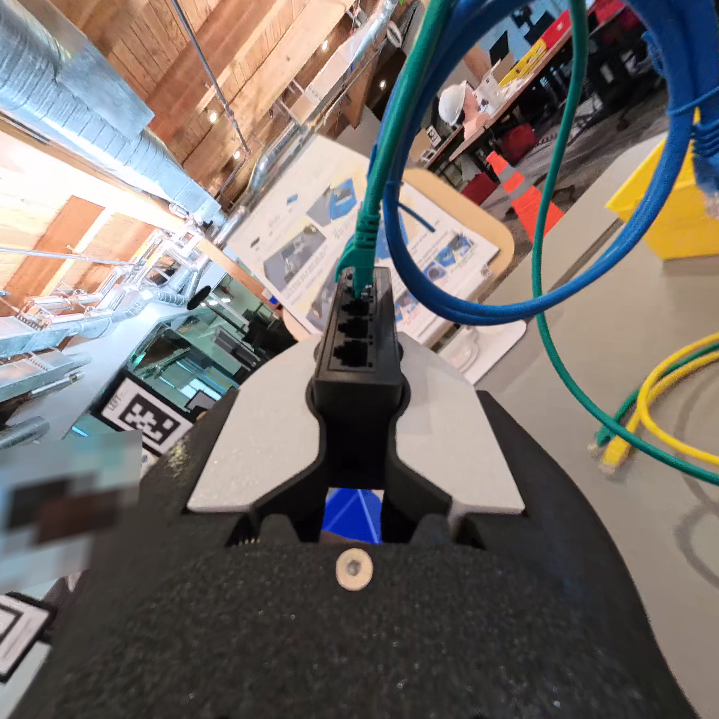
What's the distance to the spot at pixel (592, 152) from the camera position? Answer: 241.7 centimeters
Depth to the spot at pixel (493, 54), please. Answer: 358.9 centimeters
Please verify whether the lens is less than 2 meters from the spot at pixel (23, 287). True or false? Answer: false
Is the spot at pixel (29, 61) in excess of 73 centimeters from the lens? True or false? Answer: true
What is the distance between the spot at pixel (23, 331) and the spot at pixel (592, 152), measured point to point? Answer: 562.1 centimeters
